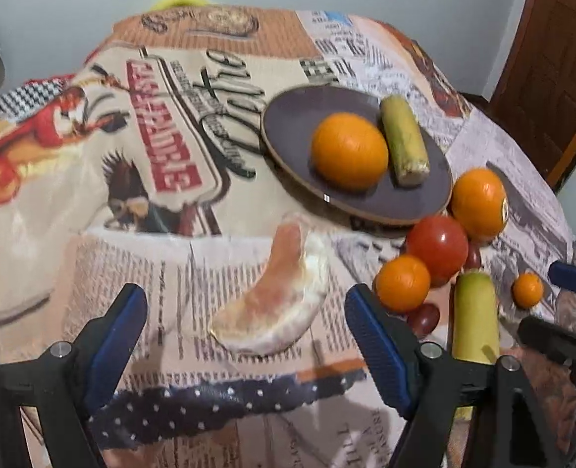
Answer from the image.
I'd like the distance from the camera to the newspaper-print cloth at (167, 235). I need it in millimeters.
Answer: 194
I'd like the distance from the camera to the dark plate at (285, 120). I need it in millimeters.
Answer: 269
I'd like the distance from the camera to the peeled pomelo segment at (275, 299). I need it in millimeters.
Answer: 169
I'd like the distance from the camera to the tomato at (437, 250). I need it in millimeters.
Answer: 189
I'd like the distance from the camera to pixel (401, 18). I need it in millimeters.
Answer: 1207
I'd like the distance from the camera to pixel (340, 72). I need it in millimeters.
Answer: 393
